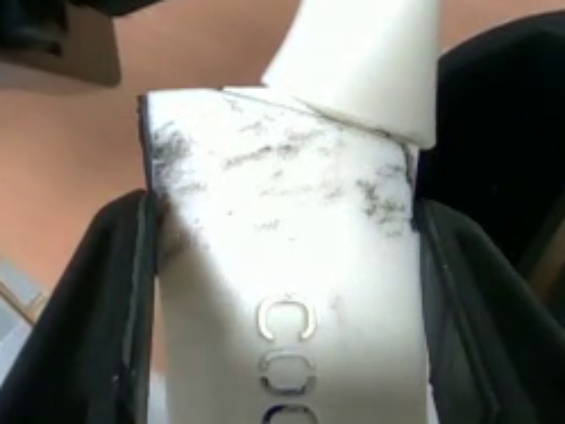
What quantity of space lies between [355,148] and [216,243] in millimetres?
32

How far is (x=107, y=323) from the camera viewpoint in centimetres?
10.4

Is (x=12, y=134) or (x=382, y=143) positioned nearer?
(x=382, y=143)

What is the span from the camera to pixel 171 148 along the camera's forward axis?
145 millimetres

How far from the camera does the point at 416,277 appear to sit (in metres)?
0.139

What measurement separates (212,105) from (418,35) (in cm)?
4.3

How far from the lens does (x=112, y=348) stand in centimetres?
9.7

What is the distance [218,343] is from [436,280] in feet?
0.136

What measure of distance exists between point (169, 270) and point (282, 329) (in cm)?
2.4

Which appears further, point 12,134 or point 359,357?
point 12,134

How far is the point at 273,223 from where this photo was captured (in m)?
0.140

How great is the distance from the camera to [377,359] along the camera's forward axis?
130 millimetres

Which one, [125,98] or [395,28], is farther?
[125,98]

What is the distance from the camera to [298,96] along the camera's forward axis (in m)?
0.145

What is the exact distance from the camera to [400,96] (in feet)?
0.477

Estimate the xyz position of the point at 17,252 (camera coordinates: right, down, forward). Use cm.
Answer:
(-18.7, 2.9, 50.3)

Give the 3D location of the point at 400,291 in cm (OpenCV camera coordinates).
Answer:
(2.1, 1.5, 13.7)

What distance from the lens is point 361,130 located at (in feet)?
0.476

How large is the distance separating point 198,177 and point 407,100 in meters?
0.043

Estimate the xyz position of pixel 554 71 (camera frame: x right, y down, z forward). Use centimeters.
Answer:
(9.1, -4.7, 25.7)
